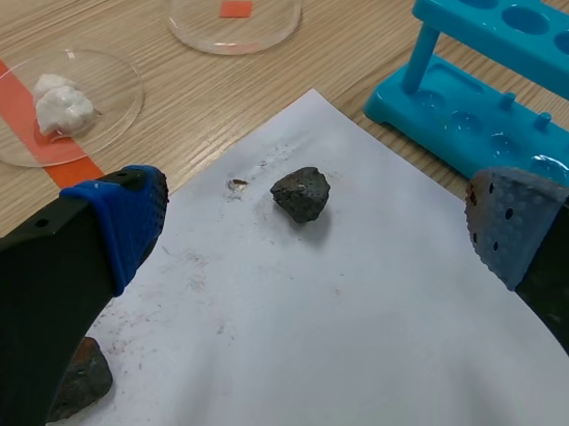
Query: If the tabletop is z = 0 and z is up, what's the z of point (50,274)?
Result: It's 97 millimeters up.
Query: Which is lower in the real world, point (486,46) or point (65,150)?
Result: Point (65,150) is lower.
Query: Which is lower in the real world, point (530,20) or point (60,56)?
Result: Point (60,56) is lower.
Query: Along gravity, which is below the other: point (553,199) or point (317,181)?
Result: It's point (317,181).
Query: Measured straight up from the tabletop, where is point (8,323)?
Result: Its height is 101 millimeters.
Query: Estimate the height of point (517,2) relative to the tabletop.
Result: It's 73 millimeters up.
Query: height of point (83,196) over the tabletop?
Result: Its height is 95 millimeters.
